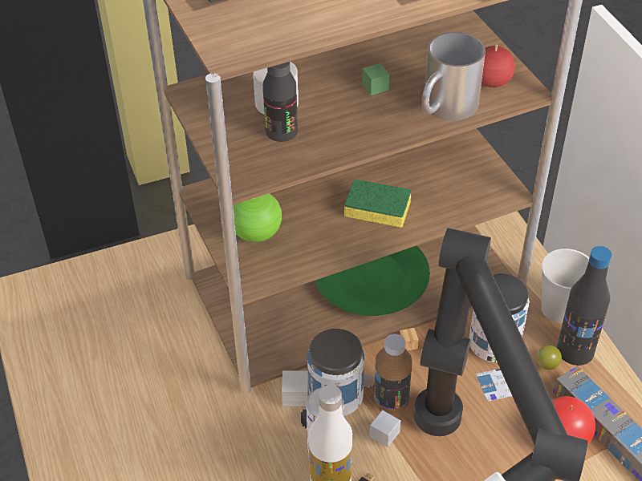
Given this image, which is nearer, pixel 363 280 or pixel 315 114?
pixel 315 114

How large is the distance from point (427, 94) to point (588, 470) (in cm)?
60.7

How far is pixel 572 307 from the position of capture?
5.352 ft

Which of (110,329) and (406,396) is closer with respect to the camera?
(406,396)

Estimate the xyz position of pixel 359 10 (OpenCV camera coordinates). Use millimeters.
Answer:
(47, -283, 1325)

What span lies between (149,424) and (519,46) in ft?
7.524

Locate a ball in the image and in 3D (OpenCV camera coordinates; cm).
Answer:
(549,357), at (35.7, 18.4, 167.9)

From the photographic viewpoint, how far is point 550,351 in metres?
1.682

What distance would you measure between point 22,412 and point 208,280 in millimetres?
375

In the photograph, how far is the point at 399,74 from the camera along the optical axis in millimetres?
1563

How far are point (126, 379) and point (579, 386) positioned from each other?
2.308ft

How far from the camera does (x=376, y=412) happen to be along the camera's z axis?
165.3 centimetres

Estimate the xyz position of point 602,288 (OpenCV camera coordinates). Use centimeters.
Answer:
(41.8, 7.1, 159.5)

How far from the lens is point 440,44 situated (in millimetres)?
1482

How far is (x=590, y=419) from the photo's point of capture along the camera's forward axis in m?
1.563

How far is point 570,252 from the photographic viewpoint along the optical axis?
174.6 cm

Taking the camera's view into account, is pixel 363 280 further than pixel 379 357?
Yes

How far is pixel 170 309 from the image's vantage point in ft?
5.901
